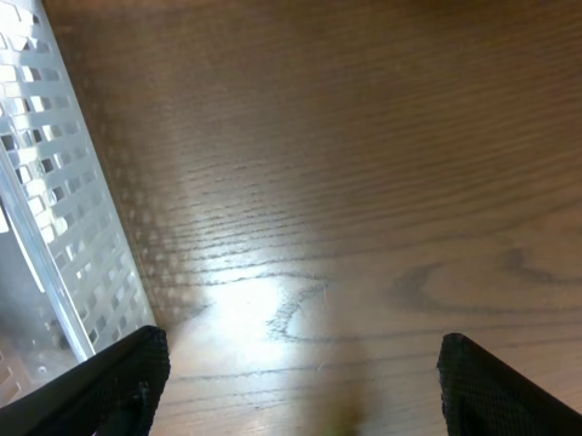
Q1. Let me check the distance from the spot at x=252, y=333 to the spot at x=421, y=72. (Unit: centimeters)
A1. 20.4 cm.

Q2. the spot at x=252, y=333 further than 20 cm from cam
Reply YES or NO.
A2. YES.

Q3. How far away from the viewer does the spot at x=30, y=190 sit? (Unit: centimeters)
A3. 16.1 cm.

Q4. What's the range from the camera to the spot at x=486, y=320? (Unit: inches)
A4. 11.1 in.

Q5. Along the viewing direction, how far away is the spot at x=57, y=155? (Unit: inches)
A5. 7.5 in.

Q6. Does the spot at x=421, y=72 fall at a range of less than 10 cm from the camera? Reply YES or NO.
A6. NO.

